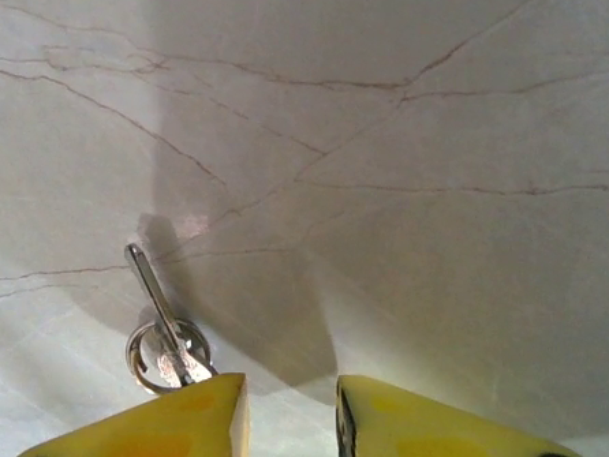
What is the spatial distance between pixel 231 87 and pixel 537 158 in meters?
0.04

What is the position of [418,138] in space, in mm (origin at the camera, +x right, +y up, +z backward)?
(15, 12, -73)

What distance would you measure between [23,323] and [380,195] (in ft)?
0.24

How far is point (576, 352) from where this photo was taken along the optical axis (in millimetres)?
84

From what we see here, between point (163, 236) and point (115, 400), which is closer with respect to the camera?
point (163, 236)

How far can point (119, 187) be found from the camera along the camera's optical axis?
0.278 feet

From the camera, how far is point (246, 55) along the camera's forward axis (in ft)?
0.23

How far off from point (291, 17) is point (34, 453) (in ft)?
0.21

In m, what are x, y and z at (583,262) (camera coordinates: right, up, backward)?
(0.039, -0.005, -0.077)

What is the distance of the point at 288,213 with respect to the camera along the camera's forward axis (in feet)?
0.27

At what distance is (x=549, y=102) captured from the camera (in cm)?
6.8

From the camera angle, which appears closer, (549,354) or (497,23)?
(497,23)

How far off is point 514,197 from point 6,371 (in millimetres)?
104

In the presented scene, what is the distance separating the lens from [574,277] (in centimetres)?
7.8

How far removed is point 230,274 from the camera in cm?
8.9

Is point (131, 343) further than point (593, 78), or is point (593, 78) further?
point (131, 343)

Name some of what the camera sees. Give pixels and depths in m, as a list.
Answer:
- pale marble-patterned tabletop (426,75): 0.069 m
- small thin silvery metal key (165,325): 0.094 m

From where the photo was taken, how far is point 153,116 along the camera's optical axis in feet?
0.26
